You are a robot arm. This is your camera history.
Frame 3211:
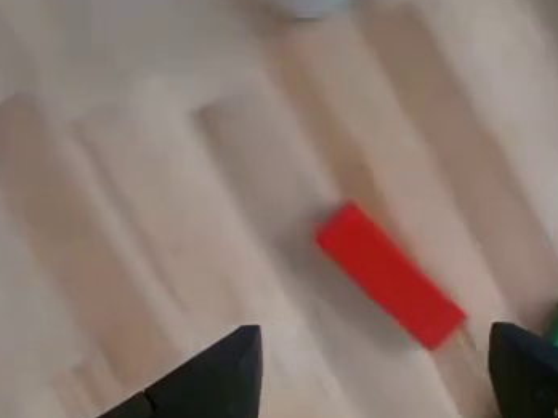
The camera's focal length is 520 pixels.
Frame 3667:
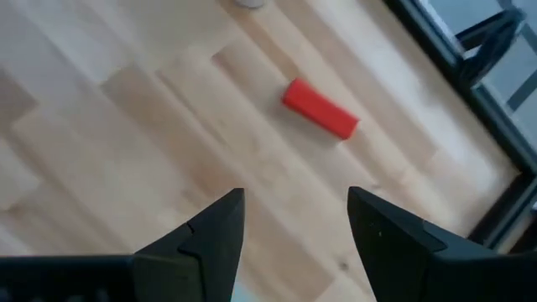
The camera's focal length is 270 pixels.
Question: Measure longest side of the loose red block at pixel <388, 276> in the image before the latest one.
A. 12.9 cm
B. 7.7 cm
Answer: B

